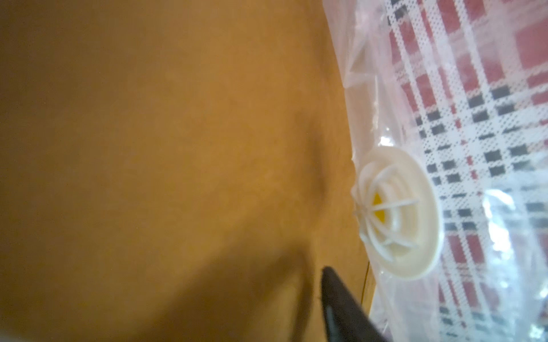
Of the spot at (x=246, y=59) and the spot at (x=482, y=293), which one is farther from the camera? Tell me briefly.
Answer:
The farther one is the spot at (x=482, y=293).
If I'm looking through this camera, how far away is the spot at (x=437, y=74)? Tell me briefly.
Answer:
About 40 cm from the camera.
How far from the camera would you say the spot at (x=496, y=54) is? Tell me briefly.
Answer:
Roughly 34 cm.
